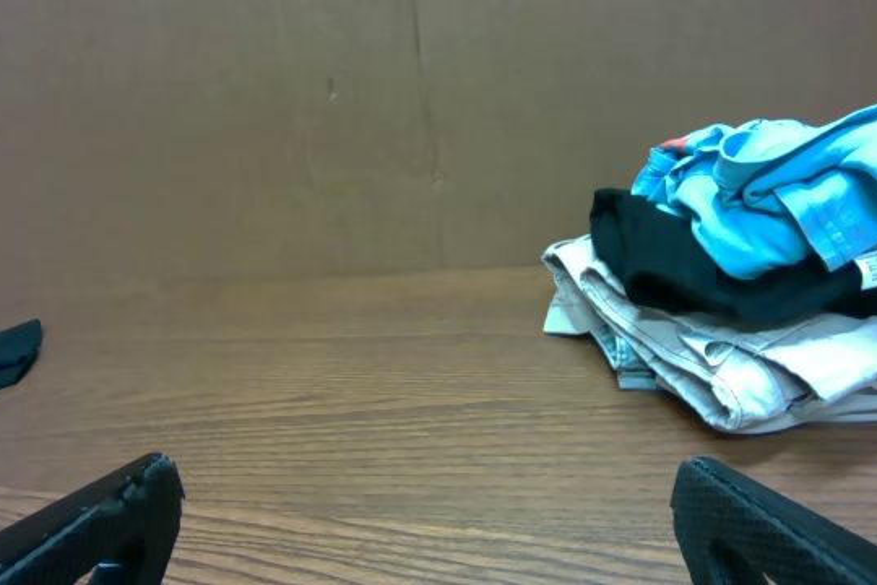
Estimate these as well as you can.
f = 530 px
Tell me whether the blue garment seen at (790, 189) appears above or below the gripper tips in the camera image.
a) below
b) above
b) above

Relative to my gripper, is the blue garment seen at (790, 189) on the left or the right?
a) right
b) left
a) right

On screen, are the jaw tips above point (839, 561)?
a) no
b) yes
b) yes

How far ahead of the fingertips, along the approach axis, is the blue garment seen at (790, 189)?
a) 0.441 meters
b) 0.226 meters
b) 0.226 meters

